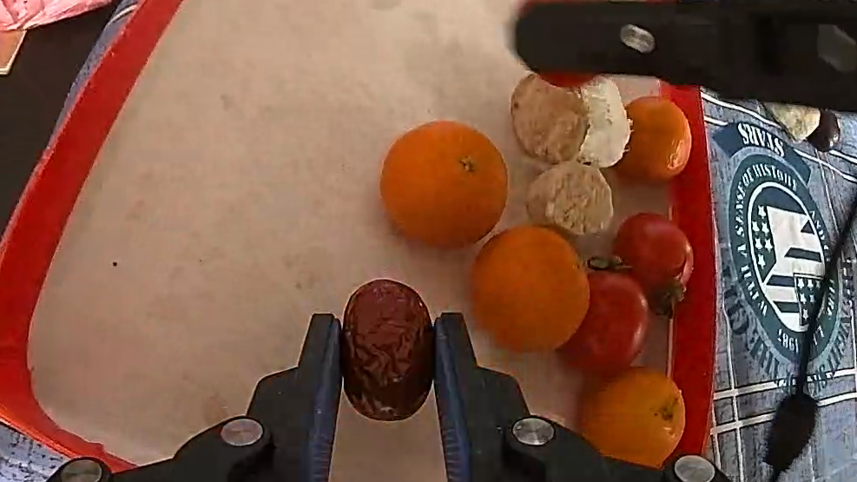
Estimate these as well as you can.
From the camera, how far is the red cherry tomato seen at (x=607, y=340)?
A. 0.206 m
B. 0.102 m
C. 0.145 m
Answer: C. 0.145 m
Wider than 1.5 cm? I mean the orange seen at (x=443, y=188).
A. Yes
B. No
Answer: A. Yes
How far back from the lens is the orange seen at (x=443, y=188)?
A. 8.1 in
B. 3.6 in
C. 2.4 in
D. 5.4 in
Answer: D. 5.4 in
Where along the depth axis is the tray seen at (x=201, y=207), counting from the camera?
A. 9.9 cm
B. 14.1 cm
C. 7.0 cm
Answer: B. 14.1 cm
